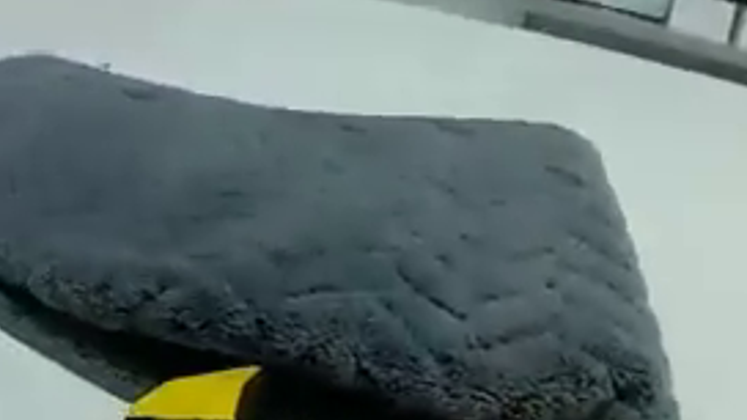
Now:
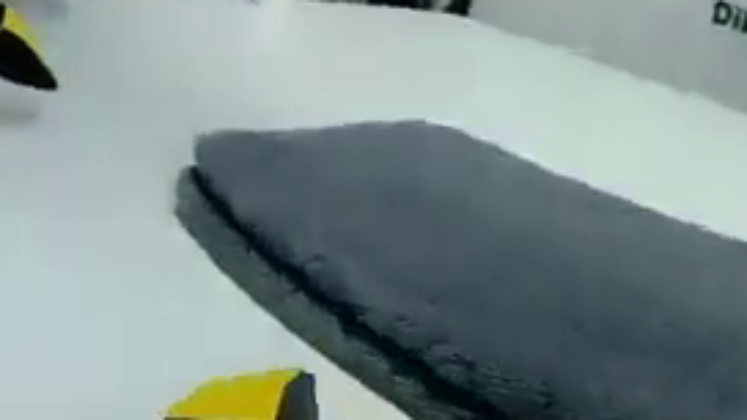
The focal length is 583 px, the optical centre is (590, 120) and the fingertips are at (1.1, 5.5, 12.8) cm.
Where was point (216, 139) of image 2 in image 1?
out of view
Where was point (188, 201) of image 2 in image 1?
out of view
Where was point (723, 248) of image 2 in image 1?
[248, 120]
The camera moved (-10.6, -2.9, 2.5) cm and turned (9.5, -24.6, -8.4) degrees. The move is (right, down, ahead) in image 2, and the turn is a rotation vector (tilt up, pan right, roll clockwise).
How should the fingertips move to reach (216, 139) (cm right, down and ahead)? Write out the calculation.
In image 1: out of view, so can't triangulate
Depth by eye ≈ 19.7 cm
Right of the camera ≈ -14.9 cm
Down from the camera ≈ 0.7 cm
Offset = (right, down, depth) − fingertips = (-14.9, 0.7, 19.7) − (1.1, 5.5, 12.8) = (-16.0, -4.8, 6.9) cm
Between the fingers? no
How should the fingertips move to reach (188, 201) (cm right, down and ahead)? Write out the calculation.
In image 1: out of view, so can't triangulate
Depth by eye ≈ 18.1 cm
Right of the camera ≈ -15.3 cm
Down from the camera ≈ 3.1 cm
Offset = (right, down, depth) − fingertips = (-15.3, 3.1, 18.1) − (1.1, 5.5, 12.8) = (-16.4, -2.4, 5.3) cm
Between the fingers? no
